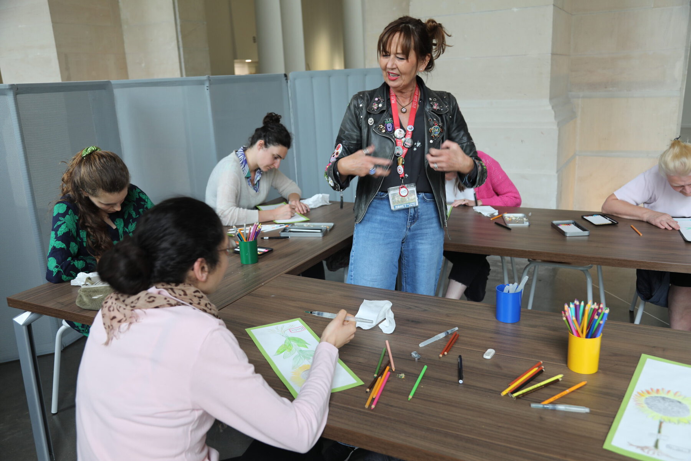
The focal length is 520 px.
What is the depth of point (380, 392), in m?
1.219
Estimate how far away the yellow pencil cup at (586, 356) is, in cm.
123.2
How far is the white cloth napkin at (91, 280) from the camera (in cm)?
194.2
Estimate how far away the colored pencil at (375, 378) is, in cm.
123.4
